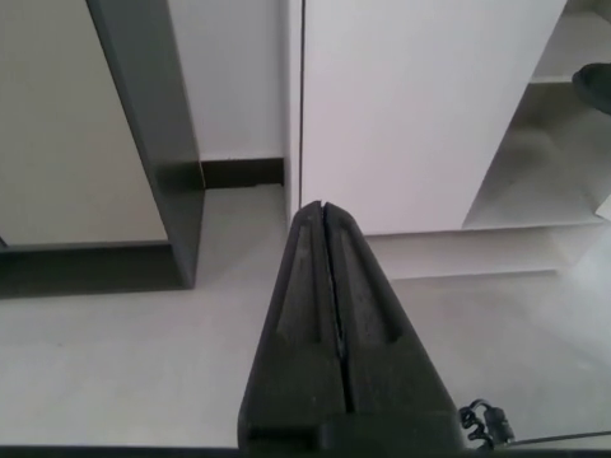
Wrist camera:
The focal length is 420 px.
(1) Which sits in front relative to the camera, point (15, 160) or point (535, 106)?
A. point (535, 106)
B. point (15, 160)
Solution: B
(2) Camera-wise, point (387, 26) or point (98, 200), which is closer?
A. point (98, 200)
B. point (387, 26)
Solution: B
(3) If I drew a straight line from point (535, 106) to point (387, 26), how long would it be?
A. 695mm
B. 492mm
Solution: B
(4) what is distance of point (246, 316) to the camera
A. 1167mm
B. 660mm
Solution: B
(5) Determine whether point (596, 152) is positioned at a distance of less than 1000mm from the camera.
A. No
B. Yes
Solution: B
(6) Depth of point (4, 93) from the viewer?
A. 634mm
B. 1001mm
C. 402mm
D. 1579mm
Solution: C
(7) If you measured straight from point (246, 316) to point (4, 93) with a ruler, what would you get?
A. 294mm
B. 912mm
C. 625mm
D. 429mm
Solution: D
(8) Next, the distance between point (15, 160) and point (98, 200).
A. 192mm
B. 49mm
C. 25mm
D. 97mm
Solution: D
